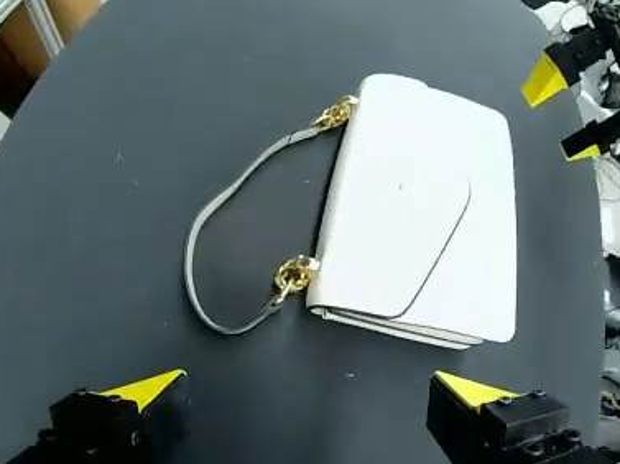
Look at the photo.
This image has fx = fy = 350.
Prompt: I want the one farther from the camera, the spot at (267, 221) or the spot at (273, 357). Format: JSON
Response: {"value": "spot at (267, 221)"}

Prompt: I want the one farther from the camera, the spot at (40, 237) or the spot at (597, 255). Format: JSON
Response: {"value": "spot at (597, 255)"}

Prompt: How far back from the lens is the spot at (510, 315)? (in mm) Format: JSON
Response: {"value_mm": 199}

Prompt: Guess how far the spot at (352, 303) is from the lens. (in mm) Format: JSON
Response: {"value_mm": 197}

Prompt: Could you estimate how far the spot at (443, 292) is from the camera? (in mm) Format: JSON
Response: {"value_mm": 202}

